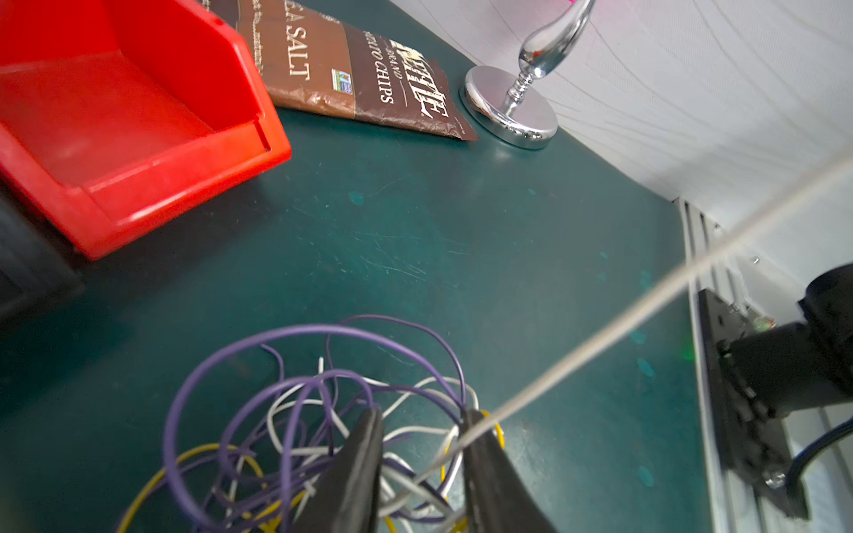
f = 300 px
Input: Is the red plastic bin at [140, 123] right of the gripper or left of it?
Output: left
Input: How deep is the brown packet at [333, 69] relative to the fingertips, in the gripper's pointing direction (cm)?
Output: 26.6 cm
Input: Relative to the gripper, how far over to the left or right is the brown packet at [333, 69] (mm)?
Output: left by 83 mm
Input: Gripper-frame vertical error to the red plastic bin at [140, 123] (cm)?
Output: up by 7.3 cm
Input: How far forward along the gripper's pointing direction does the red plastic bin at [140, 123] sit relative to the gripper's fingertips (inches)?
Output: 6.2 in
